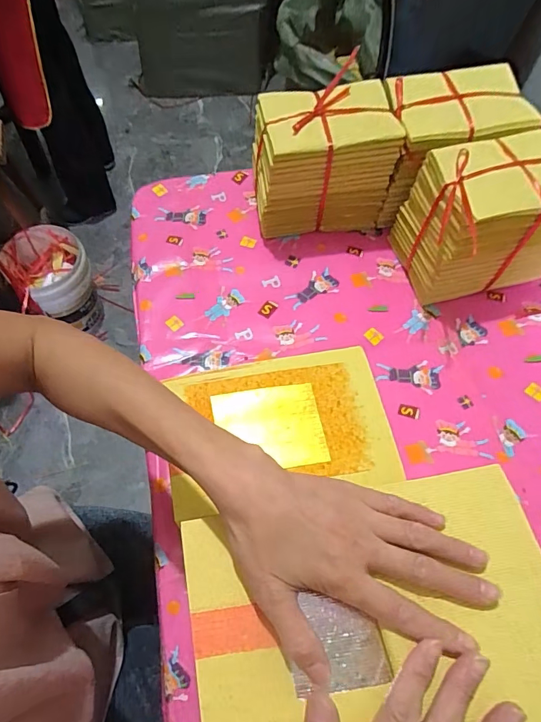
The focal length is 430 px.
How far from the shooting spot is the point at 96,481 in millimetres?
1161

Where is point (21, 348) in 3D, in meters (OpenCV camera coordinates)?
(-0.194, -0.006, 0.311)

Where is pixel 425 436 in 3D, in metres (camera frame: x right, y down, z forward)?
(0.173, 0.095, 0.508)

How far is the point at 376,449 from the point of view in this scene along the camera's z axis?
43.5 centimetres

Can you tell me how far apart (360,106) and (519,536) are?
19.97 inches

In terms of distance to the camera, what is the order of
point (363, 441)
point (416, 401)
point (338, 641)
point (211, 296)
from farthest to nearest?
point (211, 296), point (416, 401), point (363, 441), point (338, 641)

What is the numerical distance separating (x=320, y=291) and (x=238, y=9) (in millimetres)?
1692

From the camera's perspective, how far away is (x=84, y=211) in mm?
1621

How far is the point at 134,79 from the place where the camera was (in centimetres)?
204.5

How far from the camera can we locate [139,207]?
2.168ft

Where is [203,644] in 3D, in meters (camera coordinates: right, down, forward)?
(-0.044, 0.181, 0.244)

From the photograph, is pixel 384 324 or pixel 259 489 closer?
pixel 259 489

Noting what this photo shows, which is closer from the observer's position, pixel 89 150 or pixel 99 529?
pixel 99 529

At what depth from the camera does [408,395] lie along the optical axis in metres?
0.535

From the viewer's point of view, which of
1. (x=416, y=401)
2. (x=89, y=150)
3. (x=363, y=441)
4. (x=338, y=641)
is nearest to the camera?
(x=338, y=641)

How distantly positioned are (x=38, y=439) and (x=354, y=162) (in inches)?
45.93

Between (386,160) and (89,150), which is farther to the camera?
(89,150)

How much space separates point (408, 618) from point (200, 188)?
63.8 cm

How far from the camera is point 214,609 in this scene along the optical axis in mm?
257

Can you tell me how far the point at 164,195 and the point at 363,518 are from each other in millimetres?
577

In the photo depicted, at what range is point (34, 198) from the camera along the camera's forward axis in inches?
57.11

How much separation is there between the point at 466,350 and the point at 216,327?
12.47 inches

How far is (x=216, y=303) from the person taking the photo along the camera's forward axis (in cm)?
58.4
